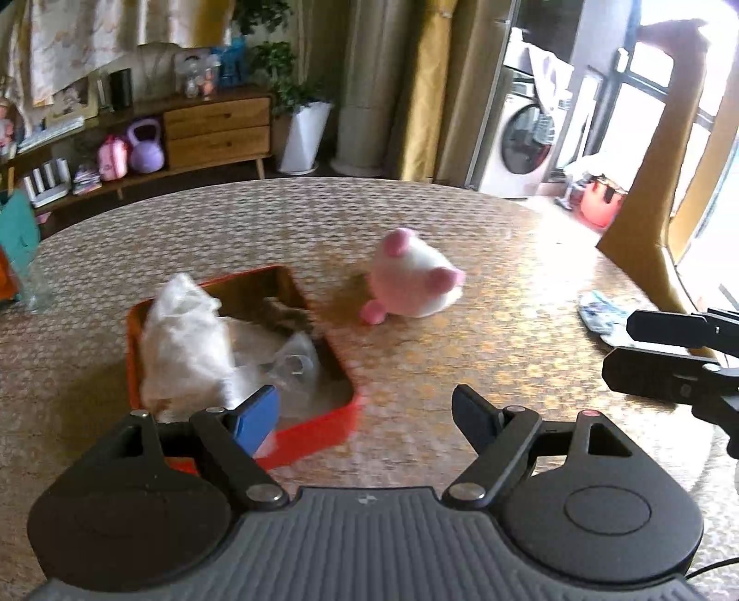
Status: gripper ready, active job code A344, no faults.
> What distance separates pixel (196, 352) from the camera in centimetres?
25.0 centimeters
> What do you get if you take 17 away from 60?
Taking 17 away from 60 leaves 43.
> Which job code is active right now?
The active job code is A344.
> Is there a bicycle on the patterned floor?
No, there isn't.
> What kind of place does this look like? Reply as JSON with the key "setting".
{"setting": "a room in a home"}
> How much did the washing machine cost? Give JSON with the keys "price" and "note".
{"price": null, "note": "can't tell from the photo"}
